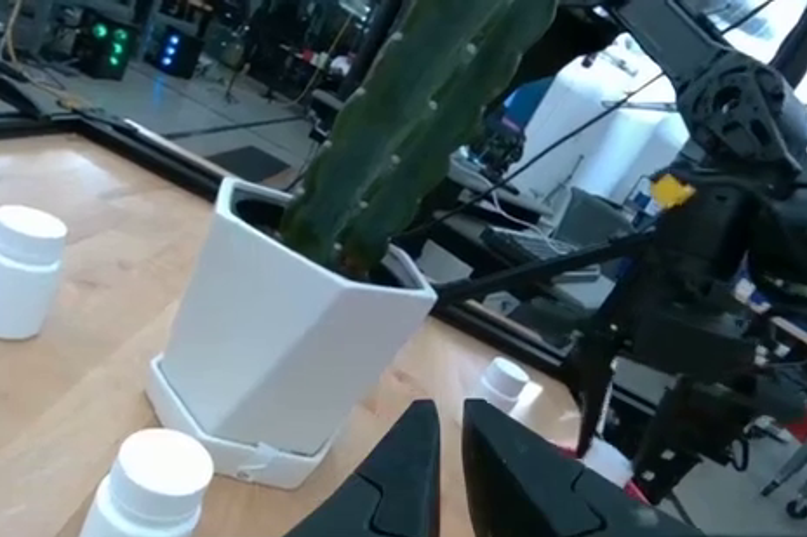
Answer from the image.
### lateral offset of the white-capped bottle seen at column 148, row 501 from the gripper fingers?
left by 9.9 centimetres

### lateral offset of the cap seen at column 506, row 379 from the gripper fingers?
right by 8.9 centimetres

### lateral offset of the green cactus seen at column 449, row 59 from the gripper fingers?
right by 1.6 centimetres

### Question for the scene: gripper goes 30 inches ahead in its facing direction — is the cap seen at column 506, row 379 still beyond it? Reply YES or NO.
NO

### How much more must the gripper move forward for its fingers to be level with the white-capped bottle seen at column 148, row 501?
7.1 centimetres

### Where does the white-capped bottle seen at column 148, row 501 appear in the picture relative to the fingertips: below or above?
below

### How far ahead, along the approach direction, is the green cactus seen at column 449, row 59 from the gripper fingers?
20.1 centimetres

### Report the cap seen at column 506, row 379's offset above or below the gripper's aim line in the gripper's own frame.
down by 16.7 centimetres

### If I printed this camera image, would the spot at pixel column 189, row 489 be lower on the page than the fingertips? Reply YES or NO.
YES

